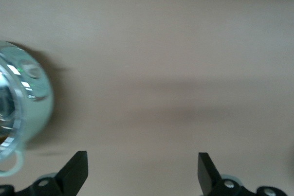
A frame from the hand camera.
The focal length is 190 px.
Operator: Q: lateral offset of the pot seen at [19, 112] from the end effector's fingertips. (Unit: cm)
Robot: left by 23.2
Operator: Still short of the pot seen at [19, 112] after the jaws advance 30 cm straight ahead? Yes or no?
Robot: No.
